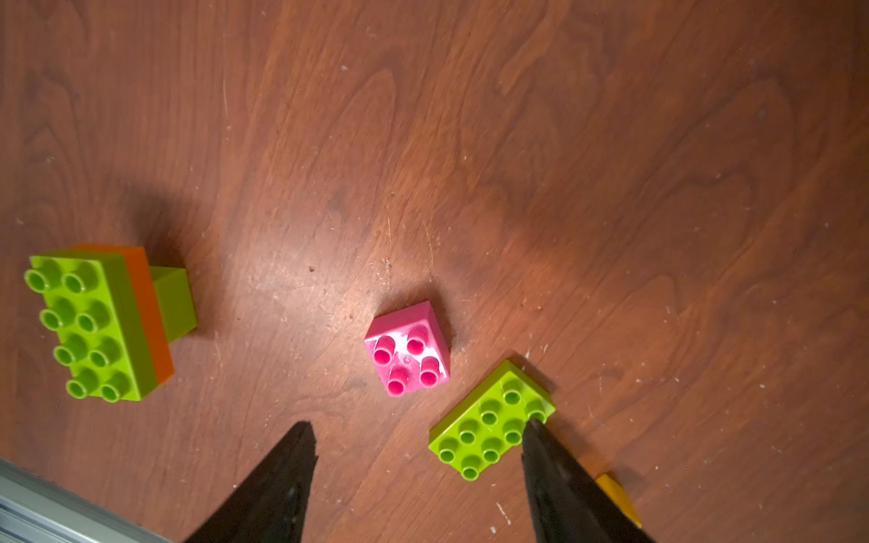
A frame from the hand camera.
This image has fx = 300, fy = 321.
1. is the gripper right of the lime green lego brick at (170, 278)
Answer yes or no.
yes
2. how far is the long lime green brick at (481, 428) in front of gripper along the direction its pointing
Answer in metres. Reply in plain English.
Ignoring sideways offset, the long lime green brick at (481, 428) is ahead of the fingertips along the gripper's pointing direction by 0.045 m.
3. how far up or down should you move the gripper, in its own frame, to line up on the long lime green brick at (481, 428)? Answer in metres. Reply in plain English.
For the arm to point straight at the long lime green brick at (481, 428), its up/down shift in the gripper's own frame is 0.054 m down.
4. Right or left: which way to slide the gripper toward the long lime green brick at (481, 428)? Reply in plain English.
To reach the long lime green brick at (481, 428), the hand has to go right.
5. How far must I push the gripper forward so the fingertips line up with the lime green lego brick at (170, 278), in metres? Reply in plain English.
Along the gripper's pointing direction, the lime green lego brick at (170, 278) lies ahead of the fingertips by 0.070 m.
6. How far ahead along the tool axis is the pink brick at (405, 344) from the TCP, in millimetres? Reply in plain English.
Along the gripper's pointing direction, the pink brick at (405, 344) lies ahead of the fingertips by 47 mm.
